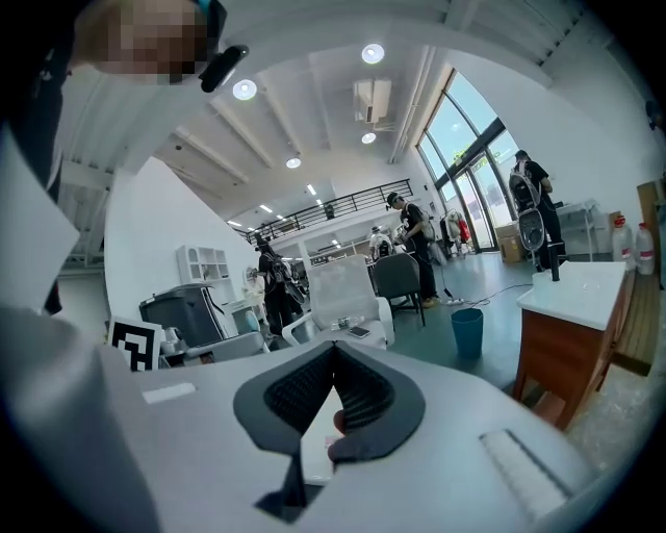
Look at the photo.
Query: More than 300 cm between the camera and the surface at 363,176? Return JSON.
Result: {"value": true}
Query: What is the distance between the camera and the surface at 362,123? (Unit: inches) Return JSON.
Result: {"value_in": 176.2}
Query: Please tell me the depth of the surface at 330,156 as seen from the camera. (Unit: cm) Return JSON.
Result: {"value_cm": 583.3}
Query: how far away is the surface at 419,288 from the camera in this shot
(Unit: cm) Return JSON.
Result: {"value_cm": 135.4}
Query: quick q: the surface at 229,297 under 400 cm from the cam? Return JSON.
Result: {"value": true}
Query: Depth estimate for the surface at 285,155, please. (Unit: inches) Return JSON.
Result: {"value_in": 225.6}
